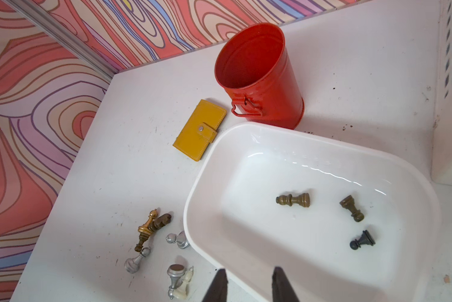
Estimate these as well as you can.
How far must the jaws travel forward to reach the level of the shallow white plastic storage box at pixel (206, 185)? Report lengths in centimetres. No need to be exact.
19 centimetres in the pointing direction.
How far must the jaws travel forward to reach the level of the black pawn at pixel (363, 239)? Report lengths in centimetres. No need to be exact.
10 centimetres in the pointing direction.
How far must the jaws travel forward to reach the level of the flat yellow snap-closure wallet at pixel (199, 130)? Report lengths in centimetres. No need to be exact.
31 centimetres in the pointing direction.
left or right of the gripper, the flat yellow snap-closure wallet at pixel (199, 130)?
Left, judging by the image.
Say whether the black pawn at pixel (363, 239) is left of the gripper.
No.
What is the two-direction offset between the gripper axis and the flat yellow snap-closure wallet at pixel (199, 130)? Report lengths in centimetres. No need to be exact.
The in-plane displacement from the gripper axis to the flat yellow snap-closure wallet at pixel (199, 130) amounts to 10 centimetres left and 4 centimetres down.
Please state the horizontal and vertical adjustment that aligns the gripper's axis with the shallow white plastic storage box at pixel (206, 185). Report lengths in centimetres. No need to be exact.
Aligning the claw with the shallow white plastic storage box at pixel (206, 185) in the gripper frame takes 7 centimetres left and 7 centimetres down.
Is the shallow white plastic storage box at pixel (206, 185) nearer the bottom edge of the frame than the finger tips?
No.
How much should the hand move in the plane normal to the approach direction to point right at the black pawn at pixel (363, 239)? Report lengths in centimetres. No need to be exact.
The alignment correction needed for the black pawn at pixel (363, 239) in the end effector's frame is 12 centimetres right and 8 centimetres down.
